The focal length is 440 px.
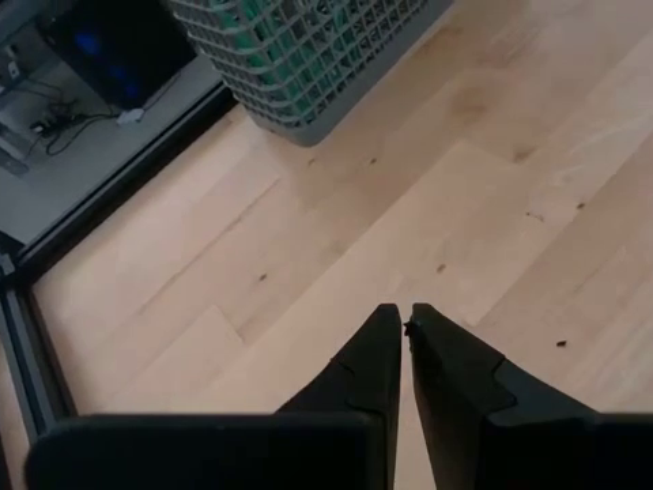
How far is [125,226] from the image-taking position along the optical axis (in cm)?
38.8

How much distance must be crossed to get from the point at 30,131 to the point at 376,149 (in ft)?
9.384

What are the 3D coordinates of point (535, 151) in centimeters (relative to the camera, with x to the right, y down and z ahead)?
(13.0, -5.8, 26.5)

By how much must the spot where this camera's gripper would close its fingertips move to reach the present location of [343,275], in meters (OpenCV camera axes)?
(-0.007, -0.001, 0.166)

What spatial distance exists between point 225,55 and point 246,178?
0.093 meters

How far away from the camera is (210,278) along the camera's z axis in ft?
1.042

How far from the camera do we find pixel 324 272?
0.923 ft

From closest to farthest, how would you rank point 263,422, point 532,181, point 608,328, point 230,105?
point 263,422
point 608,328
point 532,181
point 230,105

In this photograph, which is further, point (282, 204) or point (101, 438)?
point (282, 204)

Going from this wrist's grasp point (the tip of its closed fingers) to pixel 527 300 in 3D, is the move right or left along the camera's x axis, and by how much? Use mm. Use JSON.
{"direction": "right", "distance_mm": 86}

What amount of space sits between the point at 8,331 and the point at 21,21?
230.2 centimetres

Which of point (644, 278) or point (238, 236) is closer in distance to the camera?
point (644, 278)

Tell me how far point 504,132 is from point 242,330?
21.2 centimetres

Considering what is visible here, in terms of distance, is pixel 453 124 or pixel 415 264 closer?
pixel 415 264

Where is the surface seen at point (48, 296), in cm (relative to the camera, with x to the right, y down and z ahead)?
(-23.0, 4.2, 38.0)

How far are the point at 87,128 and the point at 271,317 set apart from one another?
248.5 centimetres

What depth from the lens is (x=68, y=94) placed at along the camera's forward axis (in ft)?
8.246

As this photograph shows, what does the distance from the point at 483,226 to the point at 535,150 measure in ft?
0.205

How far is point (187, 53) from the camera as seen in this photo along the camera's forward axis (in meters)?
2.308

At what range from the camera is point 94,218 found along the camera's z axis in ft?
1.309

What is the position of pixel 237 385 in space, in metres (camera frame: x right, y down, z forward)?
(-0.052, 0.083, 0.264)

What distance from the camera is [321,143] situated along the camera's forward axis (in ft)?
1.133

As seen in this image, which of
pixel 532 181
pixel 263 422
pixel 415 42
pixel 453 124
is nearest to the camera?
pixel 263 422

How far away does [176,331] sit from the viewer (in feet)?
0.998

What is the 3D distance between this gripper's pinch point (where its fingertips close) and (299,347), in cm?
16.1

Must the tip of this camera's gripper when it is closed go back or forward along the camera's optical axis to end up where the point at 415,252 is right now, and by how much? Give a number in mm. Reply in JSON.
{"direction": "forward", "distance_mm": 154}

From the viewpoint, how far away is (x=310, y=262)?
290 mm
